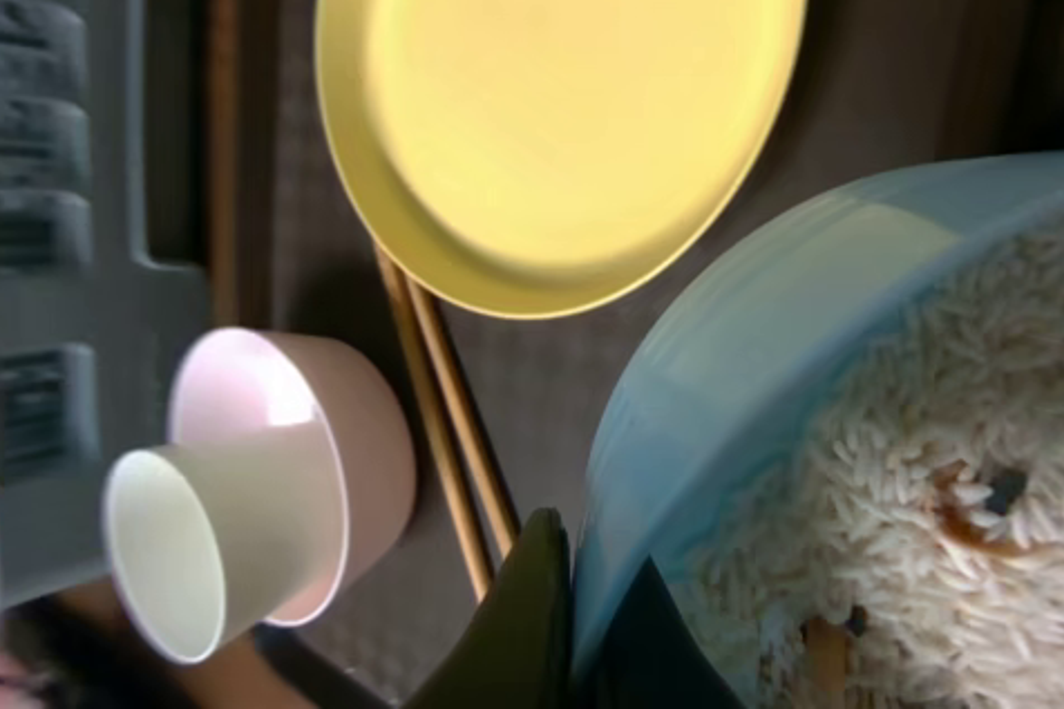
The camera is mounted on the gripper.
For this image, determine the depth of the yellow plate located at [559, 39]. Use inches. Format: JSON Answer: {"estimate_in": 9.3}
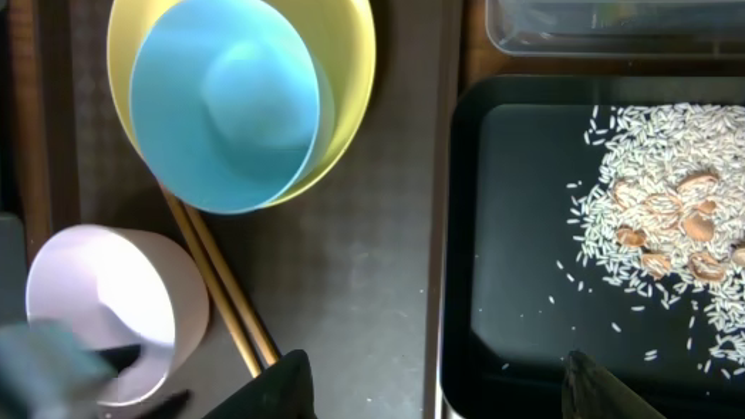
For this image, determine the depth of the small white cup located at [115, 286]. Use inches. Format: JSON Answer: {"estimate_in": 13.4}
